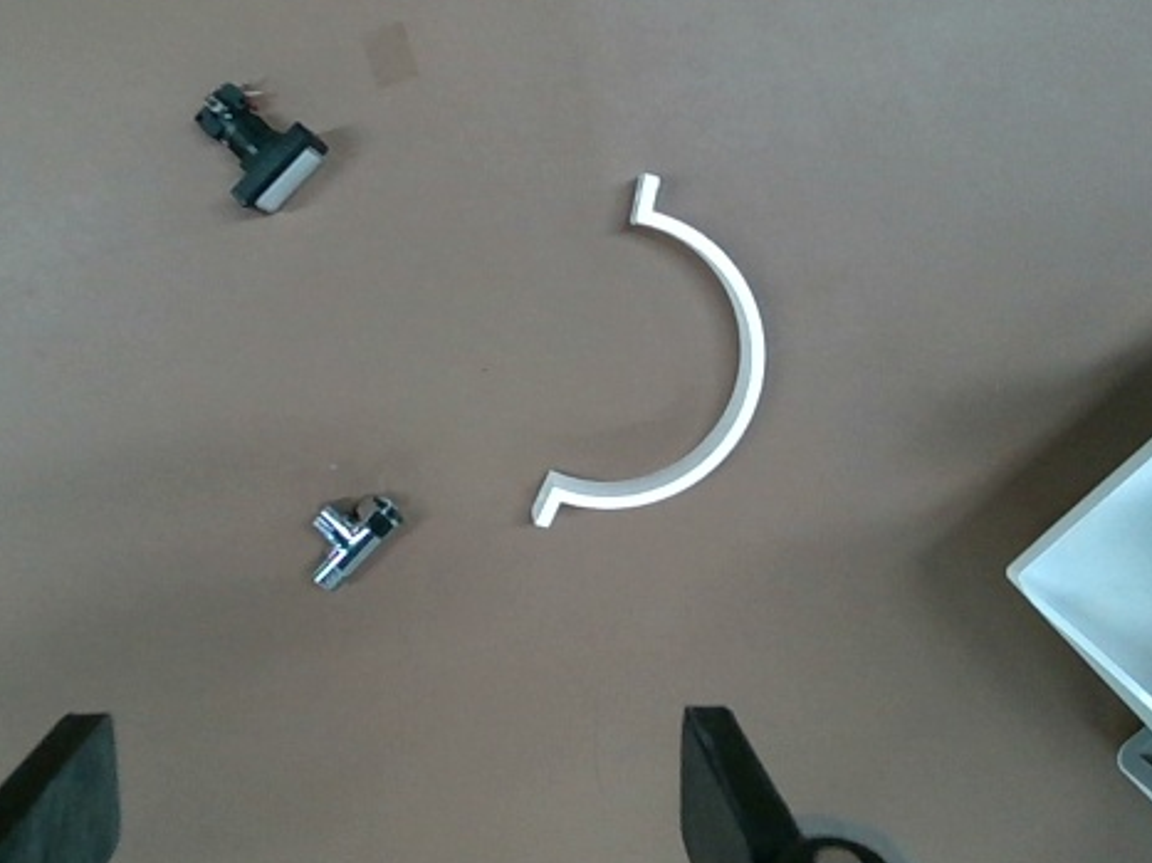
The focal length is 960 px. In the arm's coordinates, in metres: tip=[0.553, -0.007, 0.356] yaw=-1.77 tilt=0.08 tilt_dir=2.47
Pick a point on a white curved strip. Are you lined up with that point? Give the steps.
White curved strip: pixel (559, 493)
Where the gripper would land: (469, 378)
Gap right in the image ≈ 0.049 m
Gap up in the image ≈ -0.061 m
Image right, in the arm's axes = (cos(yaw), sin(yaw)) = (cos(-1.77), sin(-1.77)) = (-0.198, -0.980)
Image up, in the arm's axes = (-sin(yaw), cos(yaw)) = (0.980, -0.198)
Move = gap right × image right + gap up × image up = 0.049 × (-0.198, -0.980) + (-0.061) × (0.980, -0.198) = (-0.069, -0.036) m
Target = tip + move = (0.553, -0.007) + (-0.069, -0.036) = (0.484, -0.043) m
Length of the move = √((-0.069)² + (-0.036)²) = 0.078 m
Lined up (within 0.02 m)? 0.078 ≥ 0.02, so no
